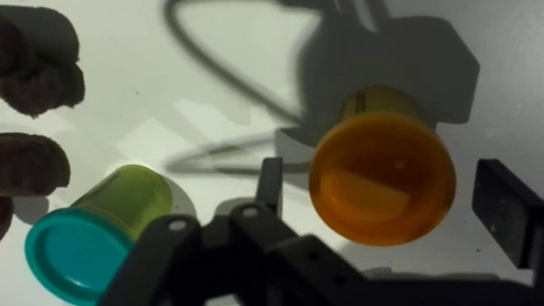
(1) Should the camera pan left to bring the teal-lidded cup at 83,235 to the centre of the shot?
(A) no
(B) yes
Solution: B
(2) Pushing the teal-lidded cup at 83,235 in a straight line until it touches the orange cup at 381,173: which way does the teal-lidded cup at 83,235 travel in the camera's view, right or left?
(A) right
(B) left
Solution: A
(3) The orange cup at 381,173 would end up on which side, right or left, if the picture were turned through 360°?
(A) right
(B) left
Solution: A
